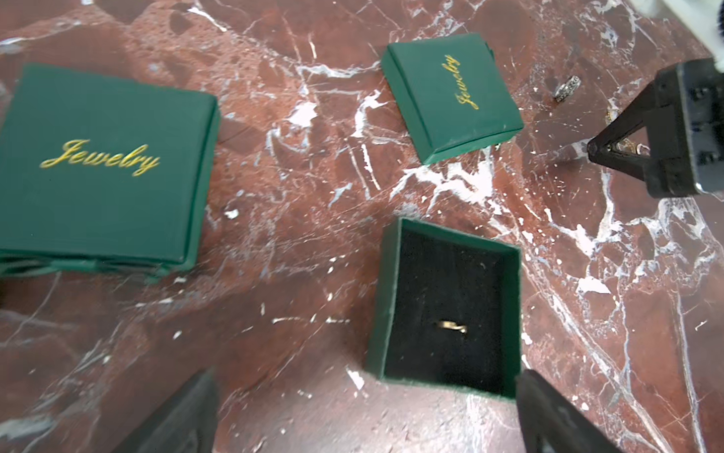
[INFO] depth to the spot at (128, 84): 16.6 cm
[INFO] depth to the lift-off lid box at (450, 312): 20.5 cm
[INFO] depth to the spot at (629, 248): 27.0 cm
